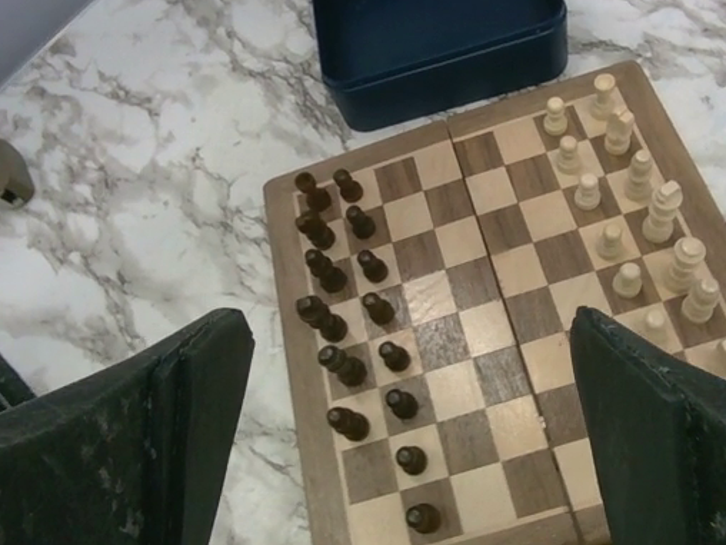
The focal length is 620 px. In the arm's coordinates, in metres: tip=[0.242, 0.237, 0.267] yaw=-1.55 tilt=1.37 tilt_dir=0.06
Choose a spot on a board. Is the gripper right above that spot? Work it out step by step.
Board: at (482, 242)
Spot straight below the gripper: (503, 464)
Gap right in the image ≈ -0.004 m
Gap up in the image ≈ 0.137 m
Image right, in the arm's axes = (cos(yaw), sin(yaw)) = (cos(-1.55), sin(-1.55)) = (0.021, -1.000)
Image up, in the arm's axes = (-sin(yaw), cos(yaw)) = (1.000, 0.021)
Move = gap right × image right + gap up × image up = -0.004 × (0.021, -1.000) + 0.137 × (1.000, 0.021) = (0.137, 0.007) m
New position = tip + move = (0.242, 0.237) + (0.137, 0.007) = (0.379, 0.244) m
Length of the move = √(0.137² + 0.007²) = 0.137 m
Lined up (within 0.02 m)? 0.137 ≥ 0.02, so no
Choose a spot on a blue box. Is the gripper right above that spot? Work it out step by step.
Blue box: at (440, 23)
Spot straight below the gripper: (503, 464)
Gap right in the image ≈ -0.031 m
Gap up in the image ≈ 0.358 m
Image right, in the arm's axes = (cos(yaw), sin(yaw)) = (cos(-1.55), sin(-1.55)) = (0.021, -1.000)
Image up, in the arm's axes = (-sin(yaw), cos(yaw)) = (1.000, 0.021)
Move = gap right × image right + gap up × image up = -0.031 × (0.021, -1.000) + 0.358 × (1.000, 0.021) = (0.357, 0.039) m
New position = tip + move = (0.242, 0.237) + (0.357, 0.039) = (0.599, 0.276) m
Length of the move = √(0.357² + 0.039²) = 0.359 m
Lined up (within 0.02 m)? 0.359 ≥ 0.02, so no
